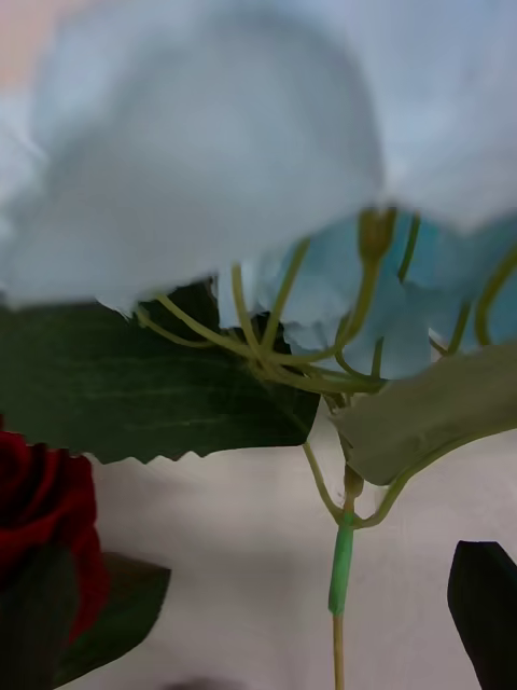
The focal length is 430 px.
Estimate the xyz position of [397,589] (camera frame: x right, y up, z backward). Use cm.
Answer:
(5.2, -8.6, -14.9)

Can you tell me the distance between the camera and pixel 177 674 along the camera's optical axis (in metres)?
0.163

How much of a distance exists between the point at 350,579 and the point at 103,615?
0.288 ft

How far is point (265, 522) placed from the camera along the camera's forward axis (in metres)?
0.147

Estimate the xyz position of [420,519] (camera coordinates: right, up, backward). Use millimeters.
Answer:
(57, -59, -143)

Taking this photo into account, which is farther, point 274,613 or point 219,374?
point 274,613

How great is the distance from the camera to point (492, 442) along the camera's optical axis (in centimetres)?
13.7

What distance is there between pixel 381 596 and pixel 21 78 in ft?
0.671

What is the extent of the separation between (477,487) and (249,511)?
7.7 cm

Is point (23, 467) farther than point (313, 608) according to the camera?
No

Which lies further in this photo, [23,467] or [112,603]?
[112,603]

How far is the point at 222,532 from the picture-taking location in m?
0.149

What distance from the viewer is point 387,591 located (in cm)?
15.0

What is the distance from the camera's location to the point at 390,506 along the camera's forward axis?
0.470ft

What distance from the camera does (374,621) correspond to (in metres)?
0.153

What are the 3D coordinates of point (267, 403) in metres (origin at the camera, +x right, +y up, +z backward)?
(0.004, -0.017, -0.124)

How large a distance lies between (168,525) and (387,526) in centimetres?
7.6

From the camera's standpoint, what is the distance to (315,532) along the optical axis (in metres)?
0.147

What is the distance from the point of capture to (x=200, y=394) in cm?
12.3

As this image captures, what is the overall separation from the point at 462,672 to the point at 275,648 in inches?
2.73

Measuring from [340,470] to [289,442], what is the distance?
21mm
